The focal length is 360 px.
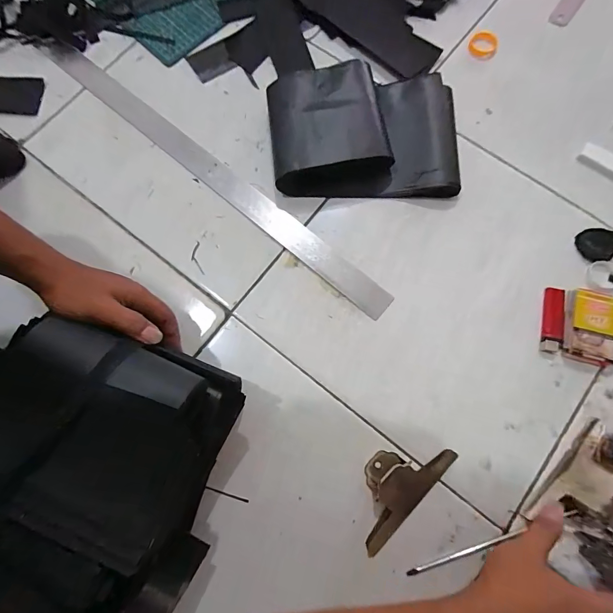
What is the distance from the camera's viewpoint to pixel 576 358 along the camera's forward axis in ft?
1.425

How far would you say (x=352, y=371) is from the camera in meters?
0.439

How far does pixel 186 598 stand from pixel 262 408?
0.193 meters

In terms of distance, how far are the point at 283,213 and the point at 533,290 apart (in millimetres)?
335

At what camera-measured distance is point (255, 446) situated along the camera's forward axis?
0.420 m

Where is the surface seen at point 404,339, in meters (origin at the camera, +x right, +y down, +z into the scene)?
(0.122, 0.041, 0.444)

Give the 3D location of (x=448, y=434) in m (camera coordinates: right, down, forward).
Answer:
(0.163, 0.147, 0.413)

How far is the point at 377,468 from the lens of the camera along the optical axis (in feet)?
1.344

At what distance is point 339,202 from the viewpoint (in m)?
0.494

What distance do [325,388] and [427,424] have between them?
124mm

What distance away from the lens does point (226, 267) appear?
1.551 feet

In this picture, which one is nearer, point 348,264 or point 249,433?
point 249,433

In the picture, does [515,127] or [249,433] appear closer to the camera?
[249,433]

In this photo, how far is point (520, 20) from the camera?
1.841 ft

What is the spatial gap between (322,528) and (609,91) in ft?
2.297

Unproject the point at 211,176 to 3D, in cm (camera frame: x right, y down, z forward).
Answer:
(-13.2, -18.2, 50.0)

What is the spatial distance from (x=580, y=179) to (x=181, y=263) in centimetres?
55.4

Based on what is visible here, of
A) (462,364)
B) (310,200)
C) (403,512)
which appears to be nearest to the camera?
(403,512)

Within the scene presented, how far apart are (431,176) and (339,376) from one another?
0.287 m

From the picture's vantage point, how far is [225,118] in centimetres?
53.0

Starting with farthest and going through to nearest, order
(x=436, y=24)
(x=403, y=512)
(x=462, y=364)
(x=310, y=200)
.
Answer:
(x=436, y=24) > (x=310, y=200) > (x=462, y=364) > (x=403, y=512)

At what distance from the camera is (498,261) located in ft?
1.524

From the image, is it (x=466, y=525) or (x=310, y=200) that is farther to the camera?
(x=310, y=200)
